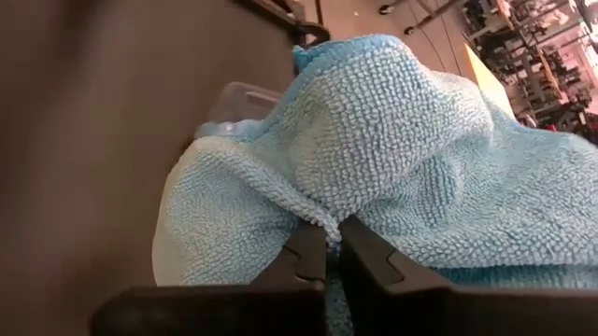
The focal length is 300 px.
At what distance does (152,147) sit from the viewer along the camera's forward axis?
0.386 metres

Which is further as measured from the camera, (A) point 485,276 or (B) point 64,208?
(B) point 64,208

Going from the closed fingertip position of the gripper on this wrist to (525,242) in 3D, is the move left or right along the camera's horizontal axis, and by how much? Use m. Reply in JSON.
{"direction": "right", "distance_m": 0.061}

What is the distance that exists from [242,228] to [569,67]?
5.110m

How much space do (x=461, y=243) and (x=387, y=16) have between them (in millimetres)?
3910

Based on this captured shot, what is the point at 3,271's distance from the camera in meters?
0.263

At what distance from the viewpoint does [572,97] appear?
368.2 cm

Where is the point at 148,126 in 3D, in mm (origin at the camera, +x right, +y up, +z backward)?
(-198, 56, -390)

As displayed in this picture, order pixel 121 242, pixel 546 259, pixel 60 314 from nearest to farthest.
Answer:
pixel 546 259
pixel 60 314
pixel 121 242

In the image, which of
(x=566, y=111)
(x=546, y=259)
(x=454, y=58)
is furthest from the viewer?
(x=454, y=58)

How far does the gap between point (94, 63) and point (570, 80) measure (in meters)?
5.006

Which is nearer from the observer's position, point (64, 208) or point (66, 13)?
point (64, 208)

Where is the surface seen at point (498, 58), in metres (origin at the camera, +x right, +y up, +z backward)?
(2.784, 1.565, -4.215)

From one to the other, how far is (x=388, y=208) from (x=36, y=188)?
0.348m

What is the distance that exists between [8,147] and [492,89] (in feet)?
8.175

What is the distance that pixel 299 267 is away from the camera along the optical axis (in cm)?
6.4

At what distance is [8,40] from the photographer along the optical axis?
315mm

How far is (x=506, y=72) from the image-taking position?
4.152 metres

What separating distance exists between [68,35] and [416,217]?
441 millimetres

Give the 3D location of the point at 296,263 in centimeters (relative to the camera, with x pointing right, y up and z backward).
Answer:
(-0.1, -2.1, -6.5)

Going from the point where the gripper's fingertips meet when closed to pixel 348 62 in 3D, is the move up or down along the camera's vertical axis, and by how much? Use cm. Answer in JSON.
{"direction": "up", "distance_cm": 5.1}

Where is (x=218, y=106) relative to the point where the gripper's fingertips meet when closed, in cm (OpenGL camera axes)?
(-14.1, 11.7, -36.6)

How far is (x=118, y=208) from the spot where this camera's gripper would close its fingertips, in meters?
0.317

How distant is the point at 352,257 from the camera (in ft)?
0.249

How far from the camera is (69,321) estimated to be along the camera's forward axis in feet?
0.926

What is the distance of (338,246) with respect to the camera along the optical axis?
3.49 inches

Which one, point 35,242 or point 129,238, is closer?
point 35,242
